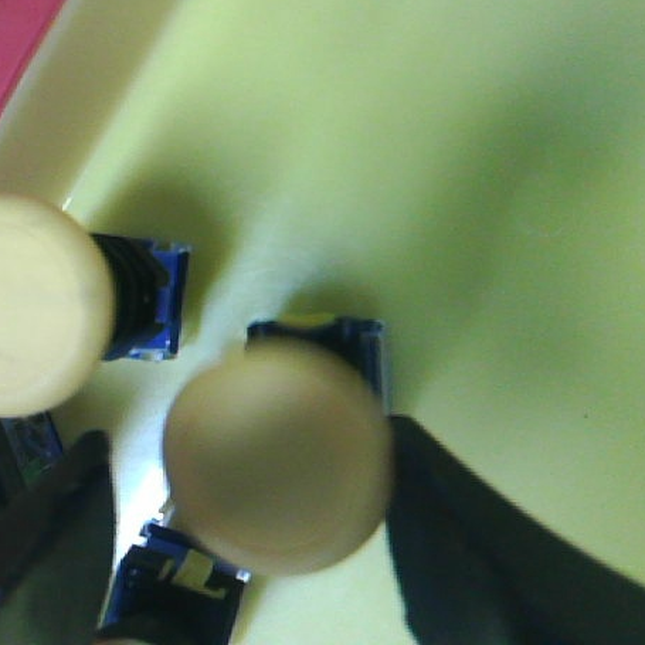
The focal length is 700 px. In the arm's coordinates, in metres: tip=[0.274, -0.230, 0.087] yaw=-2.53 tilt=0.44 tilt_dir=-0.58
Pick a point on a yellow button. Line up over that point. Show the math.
Yellow button: at (275, 457)
Where the gripper would land: (257, 479)
Error right in the image ≈ 0.004 m
Error up in the image ≈ 0.006 m
Image right, in the arm's axes = (cos(yaw), sin(yaw)) = (cos(-2.53), sin(-2.53)) = (-0.819, -0.574)
Image up, in the arm's axes = (-sin(yaw), cos(yaw)) = (0.574, -0.819)
Move = error right × image right + error up × image up = 0.004 × (-0.819, -0.574) + 0.006 × (0.574, -0.819) = (0.000, -0.007) m
Goal = tip + move = (0.274, -0.230) + (0.000, -0.007) = (0.274, -0.237) m
Length of the move = √(0.000² + (-0.007)²) = 0.007 m
Lined up to begin with (within 0.02 m)? 0.007 < 0.02, so yes
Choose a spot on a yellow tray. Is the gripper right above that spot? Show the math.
Yellow tray: at (501, 149)
Where the gripper would land: (257, 479)
Error right in the image ≈ 0.053 m
Error up in the image ≈ 0.069 m
Image right, in the arm's axes = (cos(yaw), sin(yaw)) = (cos(-2.53), sin(-2.53)) = (-0.819, -0.574)
Image up, in the arm's axes = (-sin(yaw), cos(yaw)) = (0.574, -0.819)
Move = error right × image right + error up × image up = 0.053 × (-0.819, -0.574) + 0.069 × (0.574, -0.819) = (-0.004, -0.087) m
Goal = tip + move = (0.274, -0.230) + (-0.004, -0.087) = (0.270, -0.317) m
Length of the move = √((-0.004)² + (-0.087)²) = 0.087 m
Lined up (within 0.02 m)? 0.087 ≥ 0.02, so no
